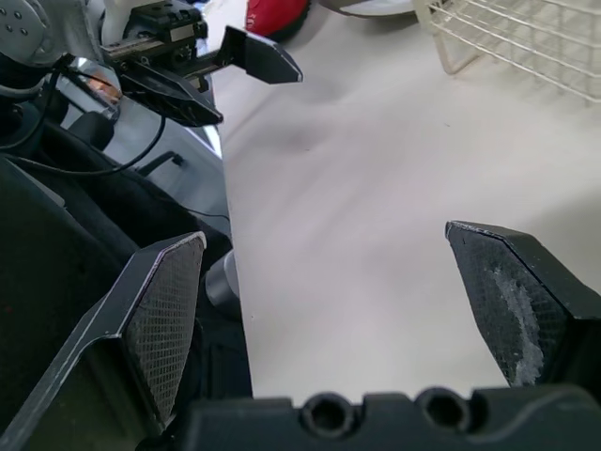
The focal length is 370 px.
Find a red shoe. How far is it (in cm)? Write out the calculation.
Position in the image: (276, 19)
Endpoints: (246, 21), (303, 21)
Span in the image = 303 - 246 = 57 px
Actual span ~ 6.1 cm
Depth = focal length * actual span / span in the image = 370 * 6.1 / 57 = 39.6 cm
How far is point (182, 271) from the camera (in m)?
0.087
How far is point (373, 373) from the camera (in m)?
0.174
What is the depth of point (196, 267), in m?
0.099
